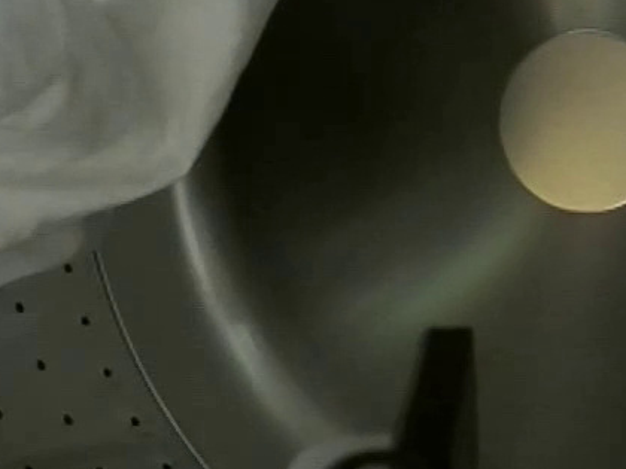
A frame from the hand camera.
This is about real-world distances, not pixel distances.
Query: What is the Euclidean distance between the point at 251,121 and the point at 589,238? A rough figure will do.
Result: about 174 millimeters
Query: Do you think the point at 251,121 or the point at 61,148 is closer to the camera?
Result: the point at 61,148
Query: Along the viewing direction, how far away is the point at 198,442? A rough figure will do.
Result: about 543 millimeters
Query: How far into the scene is the point at 137,100, counting from the camera? A rough figure will do.
Result: about 327 millimeters
Query: Depth reading at the point at 599,54? A rough figure will do.
Result: about 482 millimeters
Query: Could you estimate how far the point at 589,238 is from the camera? A rough figure will do.
Result: about 482 millimeters
